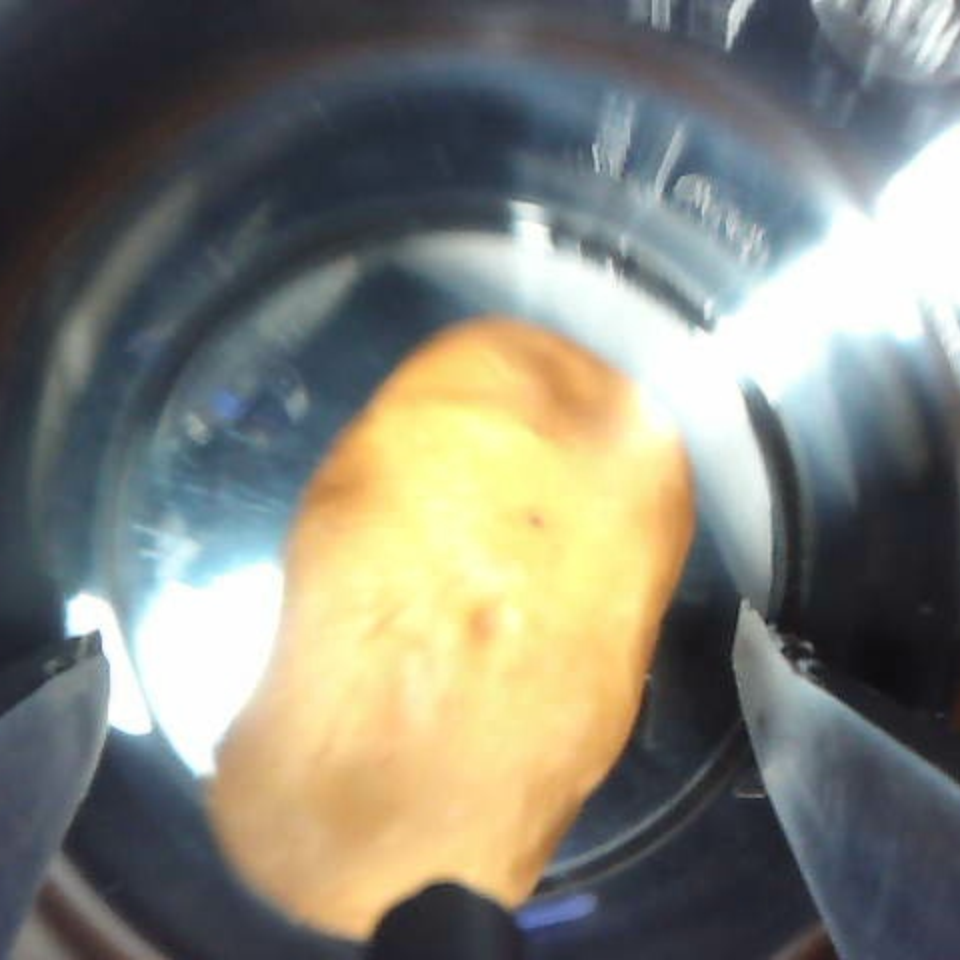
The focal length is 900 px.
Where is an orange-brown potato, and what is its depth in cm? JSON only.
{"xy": [465, 643], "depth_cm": 11.3}
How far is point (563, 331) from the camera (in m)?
0.179
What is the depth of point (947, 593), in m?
0.150
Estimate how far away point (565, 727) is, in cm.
11.3
